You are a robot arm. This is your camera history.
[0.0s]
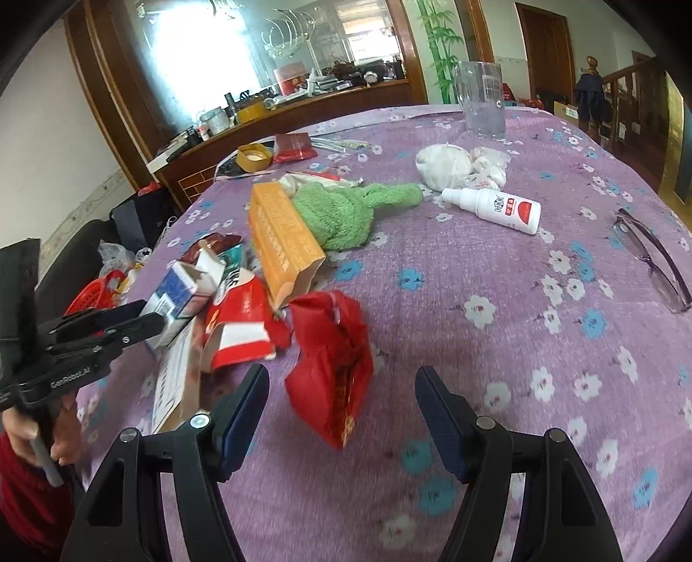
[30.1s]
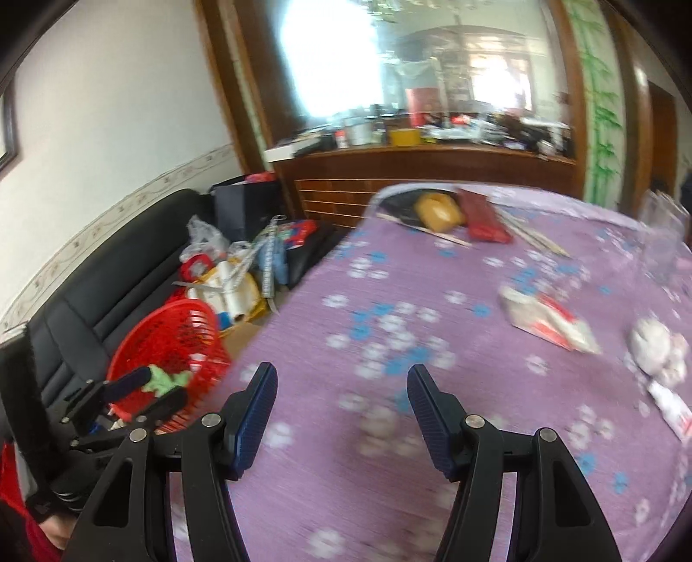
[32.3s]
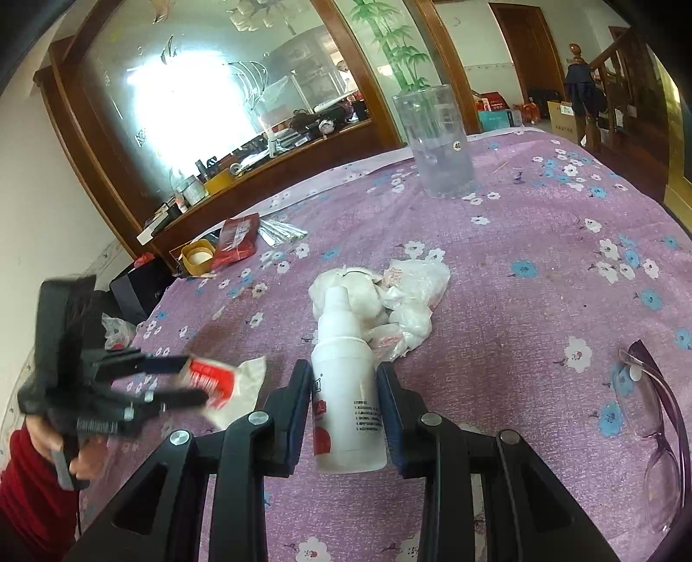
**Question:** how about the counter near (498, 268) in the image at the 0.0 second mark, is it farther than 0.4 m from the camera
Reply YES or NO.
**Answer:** NO

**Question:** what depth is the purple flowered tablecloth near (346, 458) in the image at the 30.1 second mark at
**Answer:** 0.189 m

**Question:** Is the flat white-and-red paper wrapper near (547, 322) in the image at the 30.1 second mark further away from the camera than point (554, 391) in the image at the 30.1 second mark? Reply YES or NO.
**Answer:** YES

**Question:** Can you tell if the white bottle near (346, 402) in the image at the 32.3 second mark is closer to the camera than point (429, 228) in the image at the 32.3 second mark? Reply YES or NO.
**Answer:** YES

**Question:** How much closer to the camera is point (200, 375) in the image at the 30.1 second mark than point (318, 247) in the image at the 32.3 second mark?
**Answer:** 0.100 m

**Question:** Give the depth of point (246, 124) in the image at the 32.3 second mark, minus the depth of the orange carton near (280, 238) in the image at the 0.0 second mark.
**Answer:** 0.584 m

